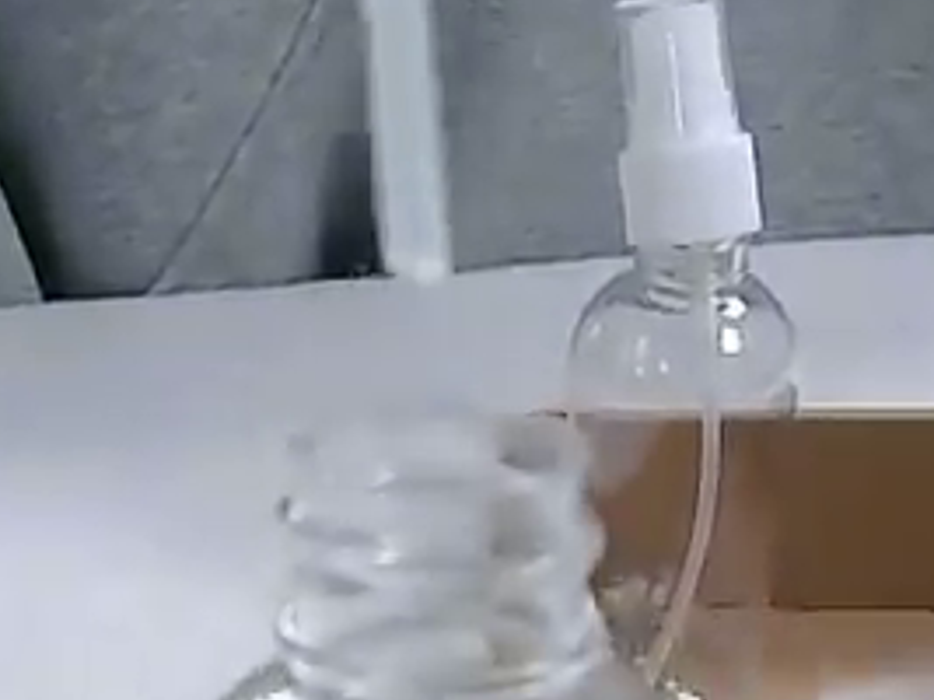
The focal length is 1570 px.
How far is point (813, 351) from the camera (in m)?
0.46
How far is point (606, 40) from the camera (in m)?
0.46
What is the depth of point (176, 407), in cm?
43.1
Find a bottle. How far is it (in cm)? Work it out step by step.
Pixel: (687, 337)
Edges: (571, 369), (792, 369)
Size in pixels = 792 − 571 = 221 px
Real size ≈ 4.1 cm
Distance from the camera = focal length × real size ÷ size in pixels = 1570 × 4.1 ÷ 221 = 29.1 cm
